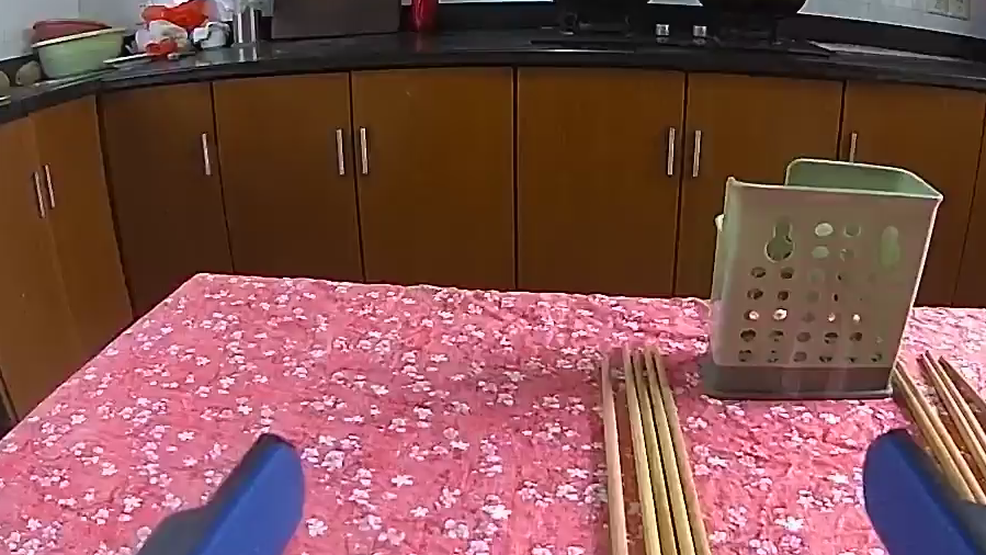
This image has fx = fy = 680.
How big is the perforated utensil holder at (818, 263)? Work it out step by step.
True size ≈ 15.5 cm
Edges: (807, 397), (835, 161)
Size in pixels = sqrt((835 - 807)^2 + (397 - 161)^2) = 238 px
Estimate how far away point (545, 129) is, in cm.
148.3
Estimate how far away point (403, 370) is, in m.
0.438
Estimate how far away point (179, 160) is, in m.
1.482
